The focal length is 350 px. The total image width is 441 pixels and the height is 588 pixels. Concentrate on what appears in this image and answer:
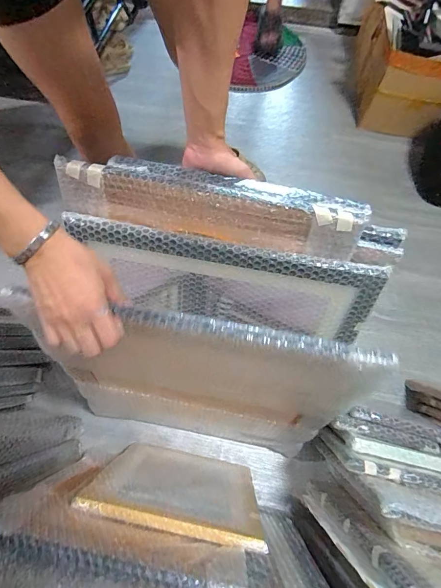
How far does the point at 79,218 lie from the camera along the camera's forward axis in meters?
0.495

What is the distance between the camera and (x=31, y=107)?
4.244 ft

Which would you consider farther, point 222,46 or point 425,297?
point 425,297

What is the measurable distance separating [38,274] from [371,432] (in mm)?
600

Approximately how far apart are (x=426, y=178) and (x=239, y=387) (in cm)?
103.1

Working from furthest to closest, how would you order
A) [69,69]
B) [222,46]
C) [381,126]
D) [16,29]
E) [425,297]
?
[381,126], [425,297], [69,69], [16,29], [222,46]

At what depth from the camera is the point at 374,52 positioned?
1.159m

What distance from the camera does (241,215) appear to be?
45.8cm

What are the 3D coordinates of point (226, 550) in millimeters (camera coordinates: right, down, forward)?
(7, 331, 475)

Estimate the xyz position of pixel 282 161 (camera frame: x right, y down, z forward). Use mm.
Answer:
(217, -466, 1213)

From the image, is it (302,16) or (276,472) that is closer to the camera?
(276,472)

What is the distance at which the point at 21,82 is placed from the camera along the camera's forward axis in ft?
4.137

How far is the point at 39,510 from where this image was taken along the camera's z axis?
0.469 metres

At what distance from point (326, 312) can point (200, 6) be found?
414 mm

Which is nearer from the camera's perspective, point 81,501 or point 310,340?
point 310,340

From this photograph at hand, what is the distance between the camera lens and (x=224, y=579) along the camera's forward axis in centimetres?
41.3

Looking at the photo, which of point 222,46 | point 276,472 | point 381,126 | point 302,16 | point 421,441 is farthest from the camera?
point 302,16

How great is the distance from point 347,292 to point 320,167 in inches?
34.18

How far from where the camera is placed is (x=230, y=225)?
0.470 metres

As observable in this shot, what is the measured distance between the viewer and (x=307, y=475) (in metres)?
0.818

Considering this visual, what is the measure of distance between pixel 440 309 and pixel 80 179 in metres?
0.971

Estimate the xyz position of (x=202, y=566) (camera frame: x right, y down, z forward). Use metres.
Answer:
(-0.021, 0.317, 0.427)

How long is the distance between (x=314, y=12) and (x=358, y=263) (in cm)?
162.2
